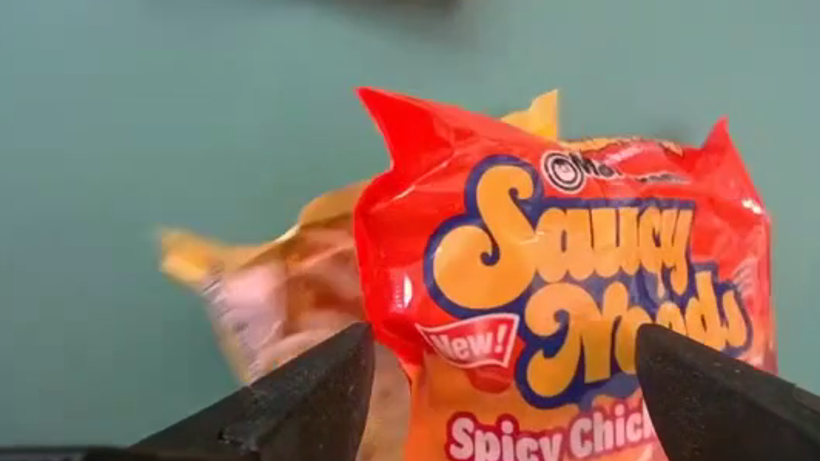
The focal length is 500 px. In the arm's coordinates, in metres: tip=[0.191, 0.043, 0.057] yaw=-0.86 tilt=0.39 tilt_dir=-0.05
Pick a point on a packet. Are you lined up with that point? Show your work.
Packet: at (541, 244)
Going straight down, the gripper lands at: (507, 345)
Offset right in the image: about 0.005 m
Offset up in the image: about 0.022 m
Image right, in the arm's axes = (cos(yaw), sin(yaw)) = (cos(-0.86), sin(-0.86)) = (0.652, -0.758)
Image up, in the arm's axes = (-sin(yaw), cos(yaw)) = (0.758, 0.652)
Move = offset right * image right + offset up * image up = 0.005 * (0.652, -0.758) + 0.022 * (0.758, 0.652) = (0.020, 0.011) m
New position = tip + move = (0.191, 0.043) + (0.020, 0.011) = (0.211, 0.054) m
Length of the move = sqrt(0.020^2 + 0.011^2) = 0.023 m
Lined up (within 0.02 m)? 0.023 >= 0.02, so no
